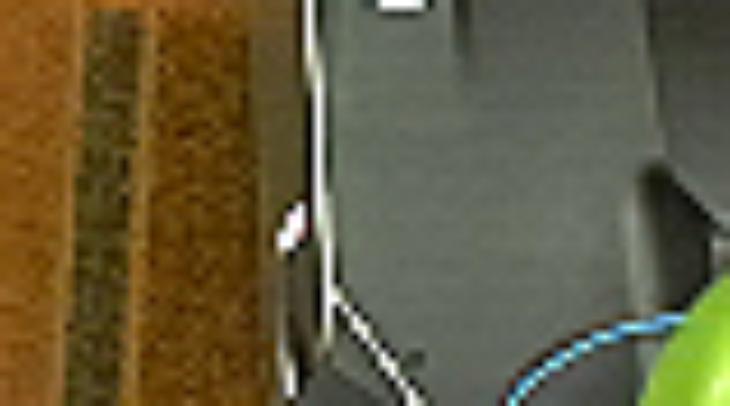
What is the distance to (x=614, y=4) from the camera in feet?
1.717

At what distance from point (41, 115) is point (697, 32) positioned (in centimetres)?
53.8

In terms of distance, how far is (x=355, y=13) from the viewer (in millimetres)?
489

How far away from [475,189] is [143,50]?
396mm

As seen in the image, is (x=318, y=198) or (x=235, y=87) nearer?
(x=318, y=198)

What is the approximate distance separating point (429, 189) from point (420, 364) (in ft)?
0.321

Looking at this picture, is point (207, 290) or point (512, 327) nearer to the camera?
point (512, 327)

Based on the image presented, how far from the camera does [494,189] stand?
0.489 metres

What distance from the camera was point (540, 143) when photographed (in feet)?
1.637

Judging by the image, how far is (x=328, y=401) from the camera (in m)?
0.470

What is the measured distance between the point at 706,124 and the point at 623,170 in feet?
0.249

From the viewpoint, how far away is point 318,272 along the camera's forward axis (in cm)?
45.9

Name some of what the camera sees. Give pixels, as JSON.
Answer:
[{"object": "thin blue wire", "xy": [522, 382]}]

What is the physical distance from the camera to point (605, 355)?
46.3cm

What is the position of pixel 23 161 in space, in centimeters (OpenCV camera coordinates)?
(-28.4, -3.7, 74.2)

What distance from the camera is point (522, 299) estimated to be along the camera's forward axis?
478mm

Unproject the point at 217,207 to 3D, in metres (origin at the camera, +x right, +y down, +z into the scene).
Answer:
(-0.129, 0.003, 0.767)

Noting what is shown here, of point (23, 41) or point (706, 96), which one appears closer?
point (706, 96)
